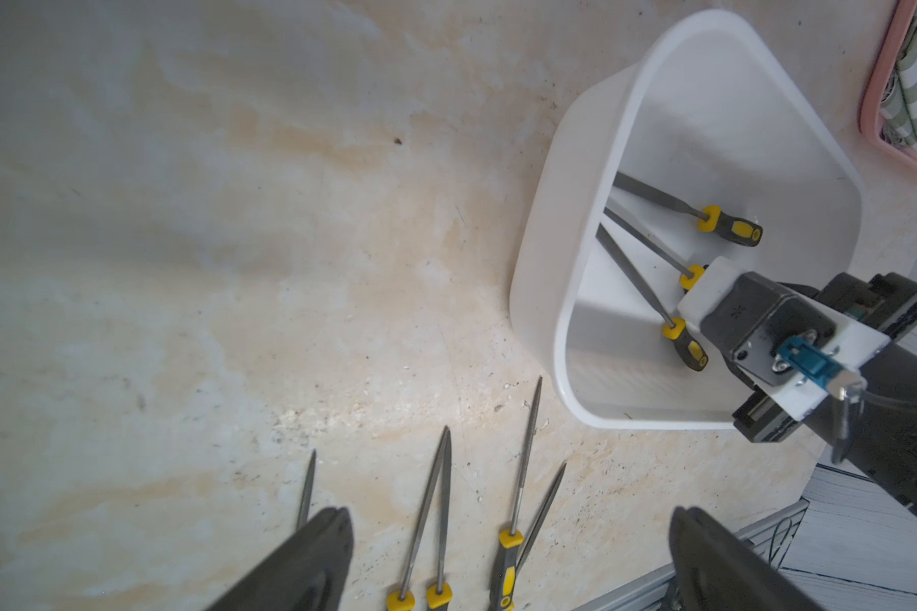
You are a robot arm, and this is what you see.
Prompt: Is the white storage box at (701, 119) left or right of the gripper, and by how much? Give it in millimeters. Answer in a sentence.
Response: I'd say 112 millimeters right.

Prompt: Looking through the gripper camera, what's the vertical distance between the gripper's aim line and the white storage box at (701, 119)? Give it in millimeters. Answer in a sentence.
Response: Moving 94 millimeters up aligns it.

Prompt: What's the along-axis gap between the gripper tips and the white storage box at (701, 119)? Give it in millimeters. Tell me briefly.
Response: 150 millimeters more.

